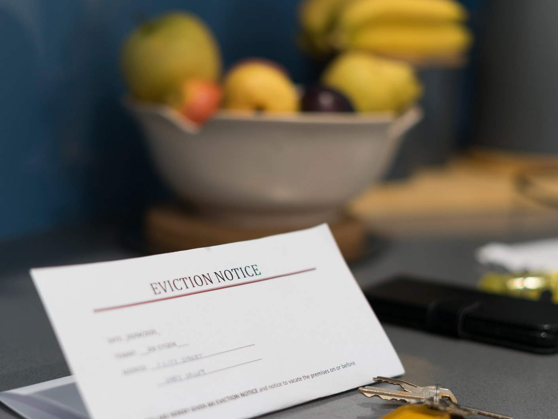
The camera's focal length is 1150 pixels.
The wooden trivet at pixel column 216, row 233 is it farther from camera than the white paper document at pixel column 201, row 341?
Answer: yes
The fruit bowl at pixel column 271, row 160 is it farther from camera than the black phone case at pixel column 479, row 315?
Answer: yes
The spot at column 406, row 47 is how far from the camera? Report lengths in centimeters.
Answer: 126.6 cm
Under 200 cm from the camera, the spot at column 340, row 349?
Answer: yes
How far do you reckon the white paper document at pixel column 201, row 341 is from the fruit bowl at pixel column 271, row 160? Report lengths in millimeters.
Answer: 304 mm
